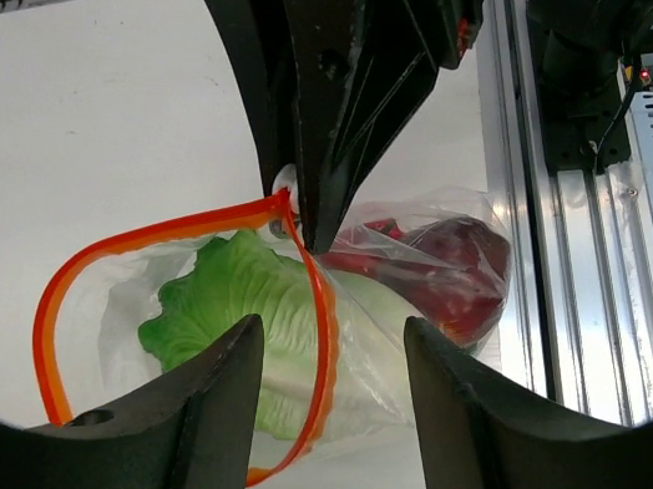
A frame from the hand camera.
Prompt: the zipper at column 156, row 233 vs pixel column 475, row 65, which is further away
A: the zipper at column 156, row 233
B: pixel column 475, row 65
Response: B

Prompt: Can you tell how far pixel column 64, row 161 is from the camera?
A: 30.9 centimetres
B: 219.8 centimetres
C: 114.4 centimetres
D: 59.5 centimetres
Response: D

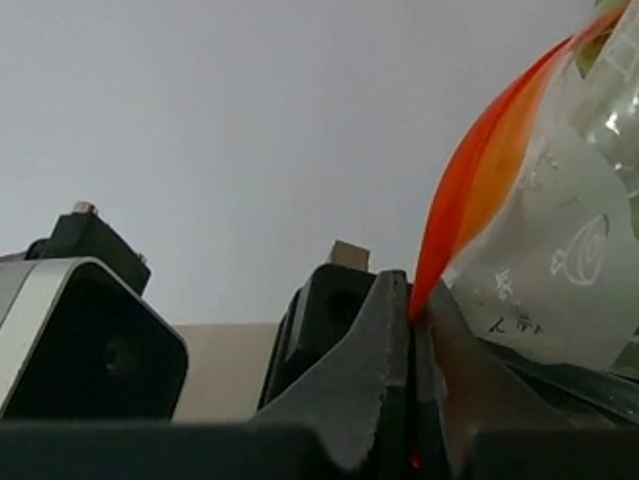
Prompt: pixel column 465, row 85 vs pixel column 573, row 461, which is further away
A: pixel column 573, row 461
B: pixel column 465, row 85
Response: B

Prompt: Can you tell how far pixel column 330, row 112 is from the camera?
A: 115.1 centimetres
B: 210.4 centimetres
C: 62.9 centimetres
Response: C

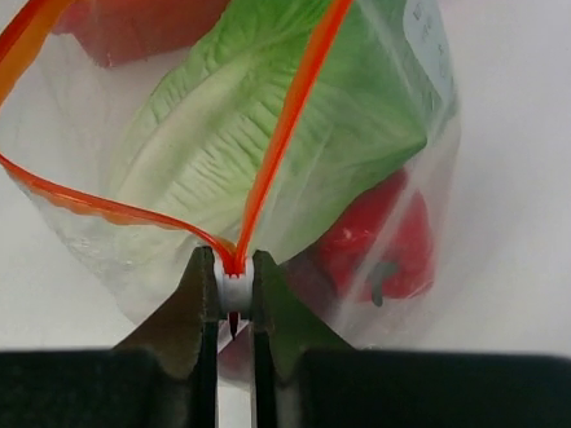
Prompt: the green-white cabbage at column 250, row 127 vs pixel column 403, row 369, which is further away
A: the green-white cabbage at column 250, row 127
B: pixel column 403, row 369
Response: A

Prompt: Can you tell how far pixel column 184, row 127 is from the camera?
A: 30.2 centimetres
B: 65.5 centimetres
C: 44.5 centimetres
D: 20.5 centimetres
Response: D

